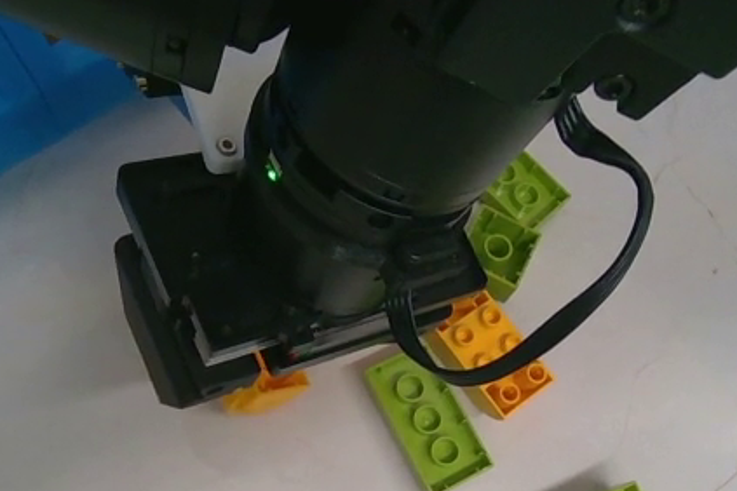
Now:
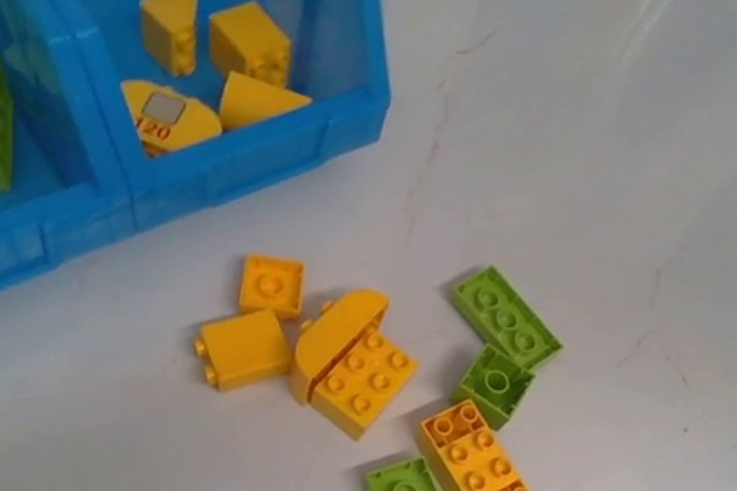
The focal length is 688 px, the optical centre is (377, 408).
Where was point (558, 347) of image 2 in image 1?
[565, 196]
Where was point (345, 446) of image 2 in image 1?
hidden
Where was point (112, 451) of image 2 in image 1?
[90, 385]
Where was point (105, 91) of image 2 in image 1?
out of view
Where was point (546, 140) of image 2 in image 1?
out of view
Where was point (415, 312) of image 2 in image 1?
hidden
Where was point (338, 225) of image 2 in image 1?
hidden
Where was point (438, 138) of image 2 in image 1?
out of view
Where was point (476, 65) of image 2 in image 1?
out of view
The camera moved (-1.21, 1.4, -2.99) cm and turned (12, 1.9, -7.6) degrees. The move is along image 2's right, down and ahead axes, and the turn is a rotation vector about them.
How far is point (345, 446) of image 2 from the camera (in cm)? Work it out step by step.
In image 1: hidden, so can't triangulate
Estimated depth: about 34.5 cm
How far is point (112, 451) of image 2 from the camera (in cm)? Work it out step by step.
In image 1: (90, 385)
Lens distortion: small
With the camera's turn undone = (90, 385) rotated by (-12, -1.9, 7.6) degrees = (56, 490)
Parallax in x = 56 - 112 = -56 px
Pixels from centre = 56 - 377 = -321 px
Depth = (focal length * move right - pixels from centre * move ahead) / parallax = (688 * (-1.21) - (-321) * (-2.99)) / (-56) = (-832.48 - 959.79) / (-56) = -1792.27 / (-56) = 32.0 cm
